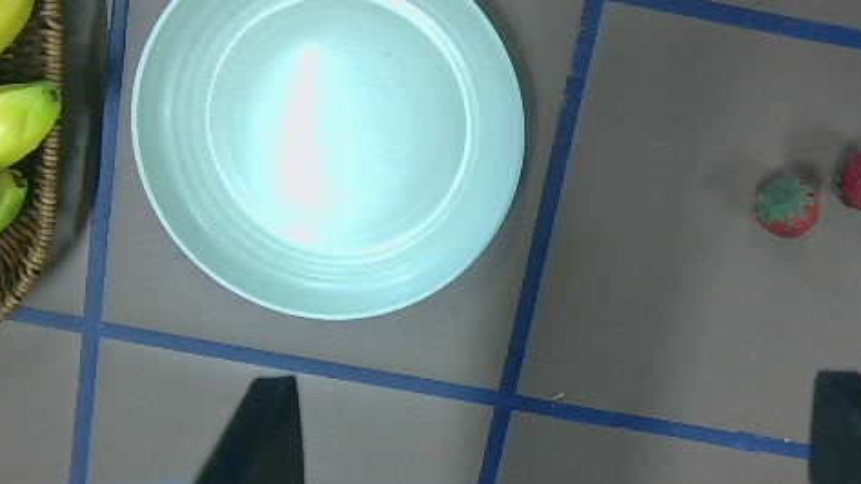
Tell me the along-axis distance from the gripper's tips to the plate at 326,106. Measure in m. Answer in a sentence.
The along-axis distance from the fingertips to the plate at 326,106 works out to 0.290 m.
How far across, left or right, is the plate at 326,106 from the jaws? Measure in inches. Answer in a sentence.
The left/right gap between the gripper fingers and the plate at 326,106 measures 4.1 in left.
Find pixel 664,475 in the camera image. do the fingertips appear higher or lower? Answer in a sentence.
In the camera image, the fingertips appear higher than pixel 664,475.
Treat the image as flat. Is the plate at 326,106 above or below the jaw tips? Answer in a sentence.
The plate at 326,106 appears above the jaw tips in the image.
